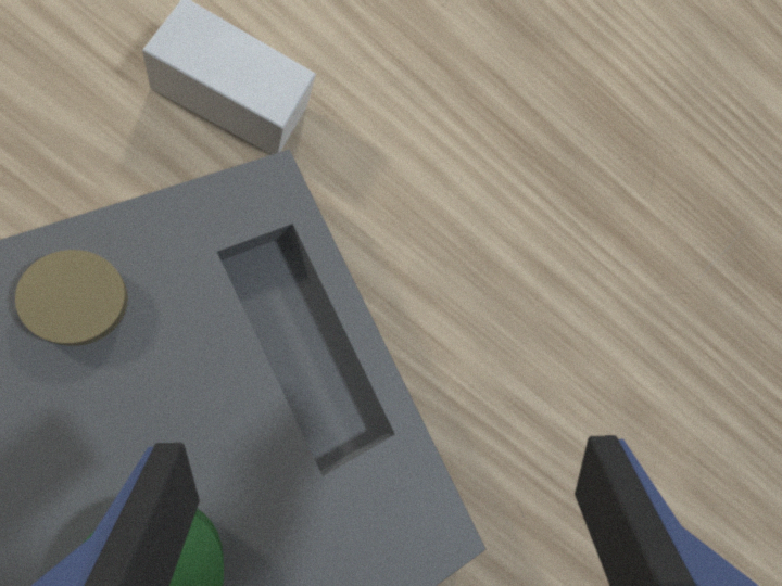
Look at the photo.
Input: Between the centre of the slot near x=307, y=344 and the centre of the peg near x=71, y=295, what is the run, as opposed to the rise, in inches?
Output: 3.0
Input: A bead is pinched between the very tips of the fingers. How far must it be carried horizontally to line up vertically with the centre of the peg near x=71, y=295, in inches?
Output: 3.8
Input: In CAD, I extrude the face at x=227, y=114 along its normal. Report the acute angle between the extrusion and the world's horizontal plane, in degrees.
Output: 0
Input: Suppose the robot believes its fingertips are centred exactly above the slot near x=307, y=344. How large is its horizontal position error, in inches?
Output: 1.5
